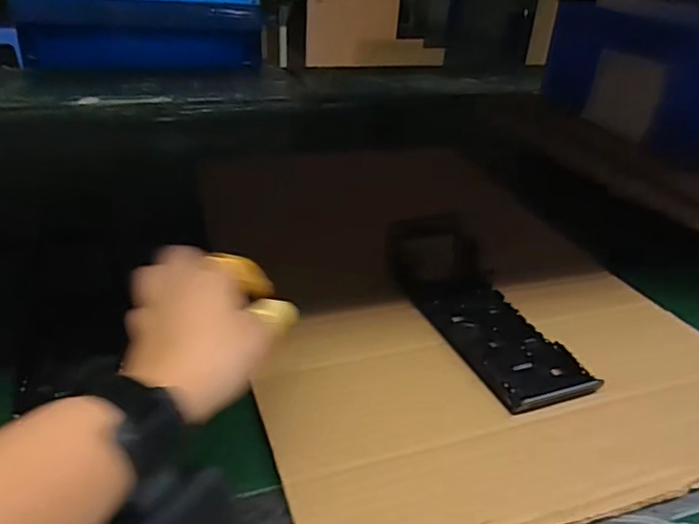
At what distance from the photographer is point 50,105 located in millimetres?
932

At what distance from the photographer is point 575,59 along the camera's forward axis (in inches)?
31.26

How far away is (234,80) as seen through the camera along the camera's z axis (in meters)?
1.516

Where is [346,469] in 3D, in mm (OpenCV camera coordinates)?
(-2, 129, 347)

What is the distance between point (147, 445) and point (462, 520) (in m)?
0.180

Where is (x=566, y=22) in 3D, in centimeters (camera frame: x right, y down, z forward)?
(30.4, -33.6, 79.5)

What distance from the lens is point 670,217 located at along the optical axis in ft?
1.897

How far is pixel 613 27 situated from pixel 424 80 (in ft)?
1.923

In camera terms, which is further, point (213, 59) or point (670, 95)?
point (213, 59)

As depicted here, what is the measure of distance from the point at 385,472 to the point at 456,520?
0.173 ft

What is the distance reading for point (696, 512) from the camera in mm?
340

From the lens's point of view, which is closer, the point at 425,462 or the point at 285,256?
the point at 425,462

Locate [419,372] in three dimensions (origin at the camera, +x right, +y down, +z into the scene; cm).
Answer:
(5.3, 8.5, 43.0)

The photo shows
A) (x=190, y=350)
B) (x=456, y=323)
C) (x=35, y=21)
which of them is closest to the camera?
(x=190, y=350)

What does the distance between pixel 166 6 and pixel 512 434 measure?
149.8 centimetres

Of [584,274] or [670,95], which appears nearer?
[584,274]

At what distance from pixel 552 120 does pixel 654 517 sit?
599mm

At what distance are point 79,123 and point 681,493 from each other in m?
0.952

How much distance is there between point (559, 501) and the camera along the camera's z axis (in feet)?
1.071

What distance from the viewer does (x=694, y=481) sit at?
1.140 feet

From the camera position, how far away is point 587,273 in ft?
1.874

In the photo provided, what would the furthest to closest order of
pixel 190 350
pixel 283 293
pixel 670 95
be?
pixel 670 95 > pixel 283 293 > pixel 190 350

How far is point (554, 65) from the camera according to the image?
0.824 m
